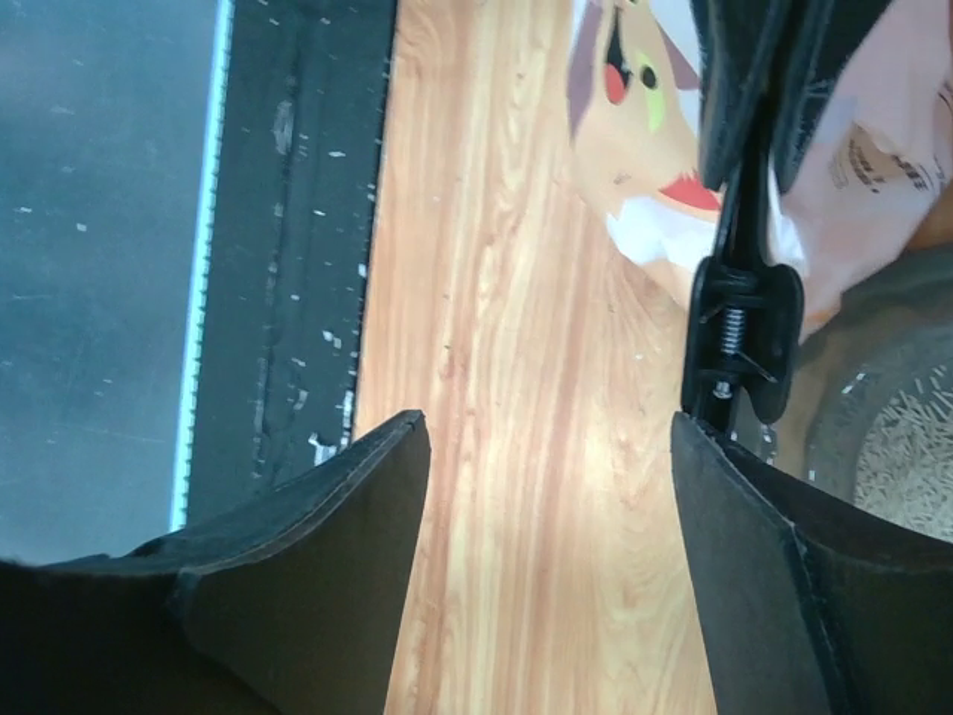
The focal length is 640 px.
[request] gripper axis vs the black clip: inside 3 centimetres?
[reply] No
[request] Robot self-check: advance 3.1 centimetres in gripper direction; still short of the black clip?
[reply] No
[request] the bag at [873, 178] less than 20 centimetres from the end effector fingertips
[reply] Yes
